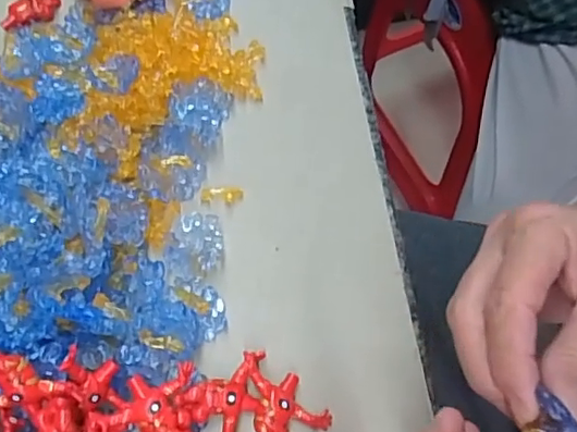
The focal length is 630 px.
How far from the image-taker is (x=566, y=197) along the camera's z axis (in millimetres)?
629

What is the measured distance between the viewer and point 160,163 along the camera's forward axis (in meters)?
0.355

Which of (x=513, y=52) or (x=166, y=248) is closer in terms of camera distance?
(x=166, y=248)

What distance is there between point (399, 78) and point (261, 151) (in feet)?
2.850

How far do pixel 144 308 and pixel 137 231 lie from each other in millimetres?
42

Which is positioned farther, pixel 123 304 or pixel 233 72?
pixel 233 72

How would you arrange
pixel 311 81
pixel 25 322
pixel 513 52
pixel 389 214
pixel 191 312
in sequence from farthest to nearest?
1. pixel 513 52
2. pixel 311 81
3. pixel 389 214
4. pixel 191 312
5. pixel 25 322

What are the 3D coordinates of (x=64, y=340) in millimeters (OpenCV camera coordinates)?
(-111, 61, 305)

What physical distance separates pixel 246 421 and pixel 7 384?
0.116 meters

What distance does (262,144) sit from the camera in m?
0.379

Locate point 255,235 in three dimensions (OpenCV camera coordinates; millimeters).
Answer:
(-19, 11, 352)

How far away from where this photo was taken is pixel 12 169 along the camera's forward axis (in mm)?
338

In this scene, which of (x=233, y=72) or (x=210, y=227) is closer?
(x=210, y=227)

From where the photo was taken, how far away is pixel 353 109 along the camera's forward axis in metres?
0.385

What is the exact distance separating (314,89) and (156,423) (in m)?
0.218

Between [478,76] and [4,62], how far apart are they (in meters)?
0.574

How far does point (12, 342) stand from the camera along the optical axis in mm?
286

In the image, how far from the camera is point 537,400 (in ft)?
0.737

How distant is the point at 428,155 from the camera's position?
127.0 cm

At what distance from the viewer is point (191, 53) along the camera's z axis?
1.294 ft

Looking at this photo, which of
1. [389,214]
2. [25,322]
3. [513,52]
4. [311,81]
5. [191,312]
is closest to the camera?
[25,322]

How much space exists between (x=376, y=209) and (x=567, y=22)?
342 mm

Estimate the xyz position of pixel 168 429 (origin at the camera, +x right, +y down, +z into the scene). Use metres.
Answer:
(-0.056, 0.099, 0.288)
